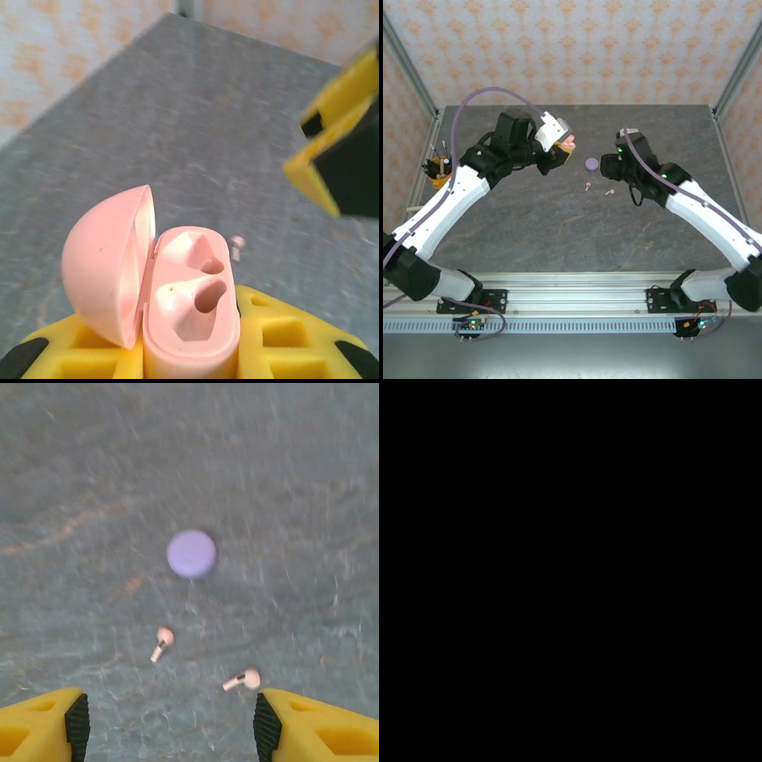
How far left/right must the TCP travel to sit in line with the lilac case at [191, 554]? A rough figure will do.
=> It's 2 centimetres right.
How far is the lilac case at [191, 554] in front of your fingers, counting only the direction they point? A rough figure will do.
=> 25 centimetres along the approach axis.
